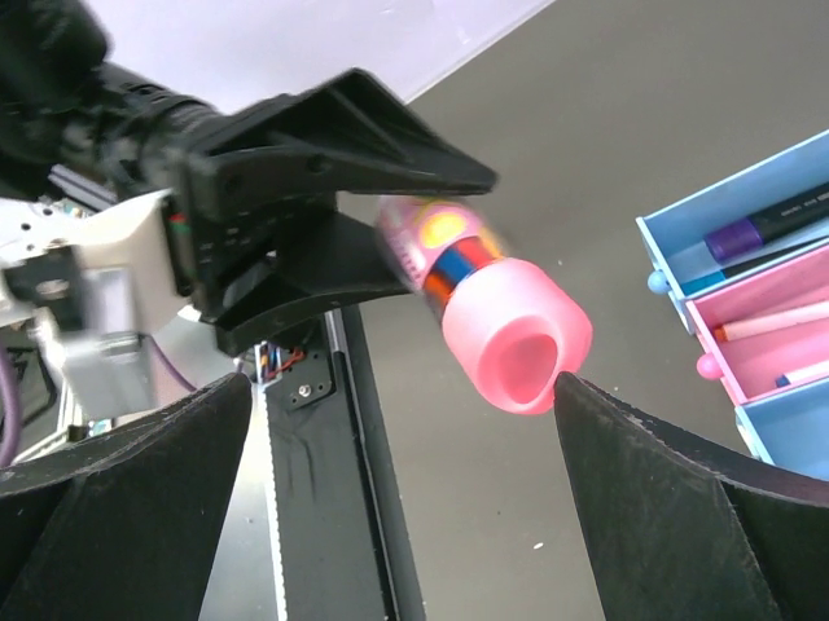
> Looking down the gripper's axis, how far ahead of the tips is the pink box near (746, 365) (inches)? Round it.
Roughly 5 in
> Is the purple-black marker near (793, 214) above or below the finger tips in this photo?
Above
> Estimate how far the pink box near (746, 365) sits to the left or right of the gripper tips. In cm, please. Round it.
25 cm to the right
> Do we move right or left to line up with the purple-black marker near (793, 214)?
Right
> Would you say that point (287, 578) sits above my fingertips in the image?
No
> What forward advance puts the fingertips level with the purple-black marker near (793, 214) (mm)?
Roughly 219 mm
